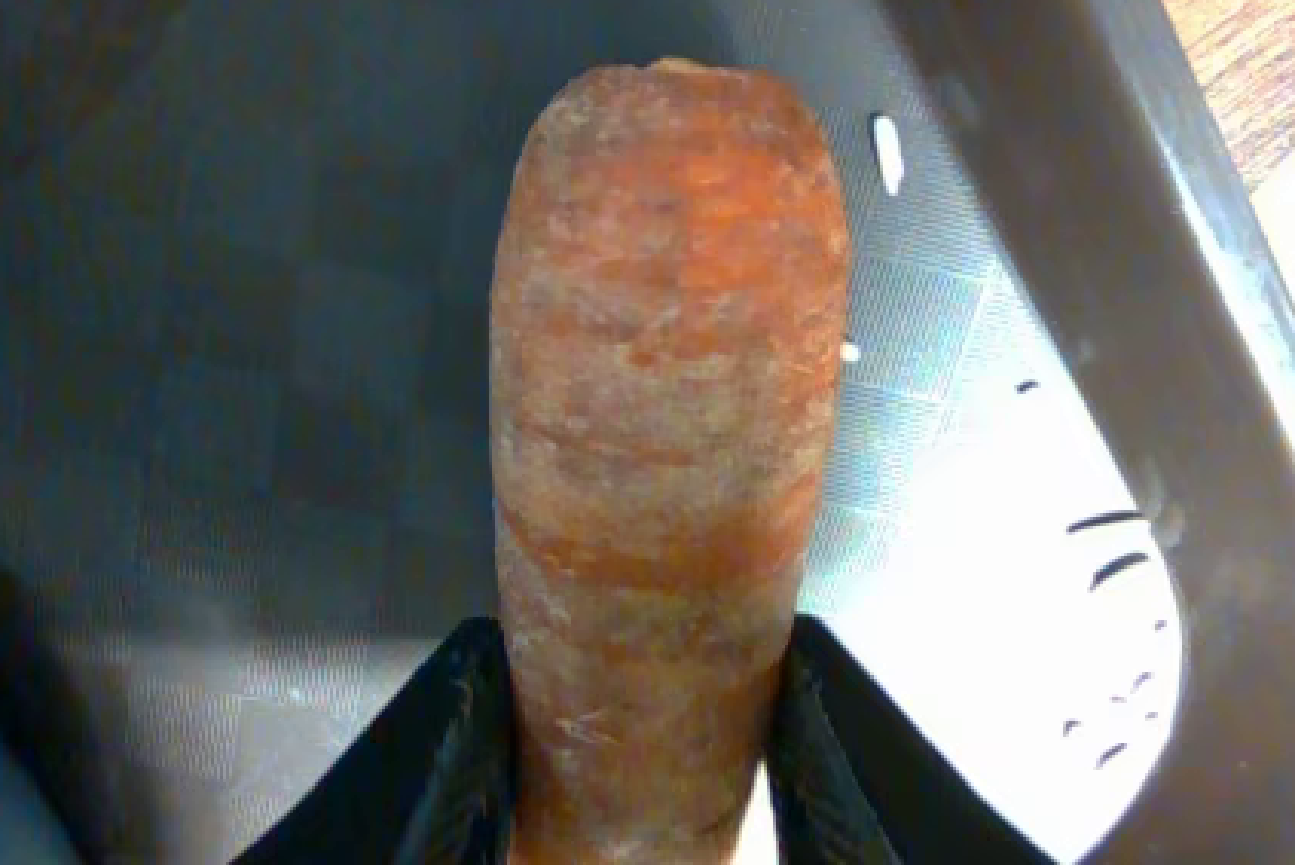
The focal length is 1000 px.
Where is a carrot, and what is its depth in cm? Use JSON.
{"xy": [670, 242], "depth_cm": 6.7}
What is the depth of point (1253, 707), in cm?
9.6
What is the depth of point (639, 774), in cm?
8.2
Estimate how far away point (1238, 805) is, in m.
0.099
